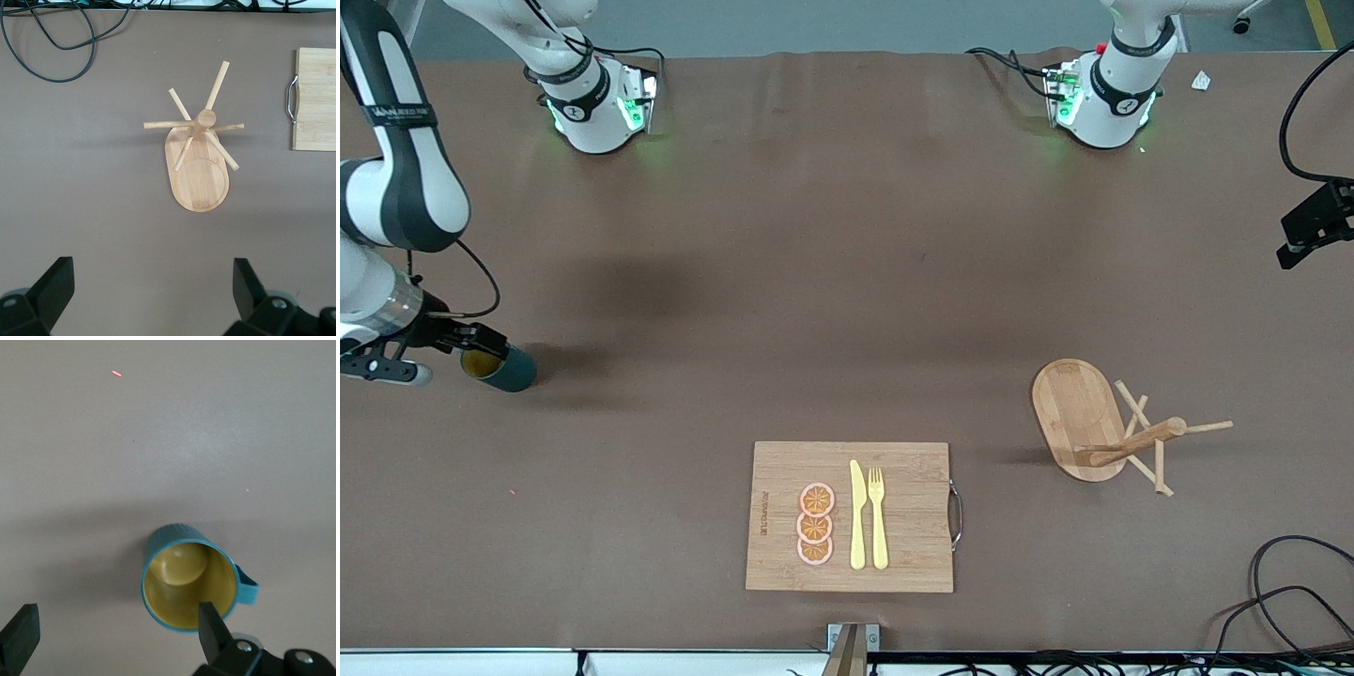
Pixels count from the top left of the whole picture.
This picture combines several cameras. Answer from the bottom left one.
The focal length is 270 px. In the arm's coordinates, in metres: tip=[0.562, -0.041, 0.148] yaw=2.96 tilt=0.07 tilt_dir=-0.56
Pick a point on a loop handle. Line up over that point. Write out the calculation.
Loop handle: at (248, 587)
Where the gripper would land: (134, 548)
Offset right in the image ~ 0.102 m
Offset up in the image ~ -0.015 m
Image right, in the arm's axes = (cos(yaw), sin(yaw)) = (cos(2.96), sin(2.96)) = (-0.984, 0.181)
Image up, in the arm's axes = (-sin(yaw), cos(yaw)) = (-0.181, -0.984)
Move = offset right * image right + offset up * image up = 0.102 * (-0.984, 0.181) + (-0.015) * (-0.181, -0.984) = (-0.098, 0.033) m
Goal = tip + move = (0.562, -0.041) + (-0.098, 0.033) = (0.464, -0.008) m
Length of the move = sqrt((-0.098)**2 + 0.033**2) = 0.103 m
Lined up to begin with (within 0.02 m)? 0.103 >= 0.02, so no
